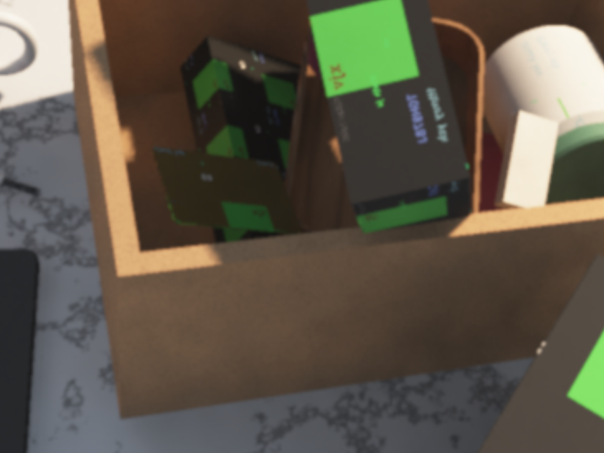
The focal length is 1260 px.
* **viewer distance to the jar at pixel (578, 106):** 31.0 inches.
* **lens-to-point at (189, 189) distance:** 28.0 inches.
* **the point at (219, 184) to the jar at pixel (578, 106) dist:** 9.3 inches.
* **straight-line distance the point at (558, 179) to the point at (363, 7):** 9.1 inches.
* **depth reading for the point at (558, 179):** 31.3 inches.
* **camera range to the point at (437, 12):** 35.5 inches.
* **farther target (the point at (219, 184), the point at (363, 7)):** The point at (219, 184).
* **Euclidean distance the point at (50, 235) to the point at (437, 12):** 12.4 inches.
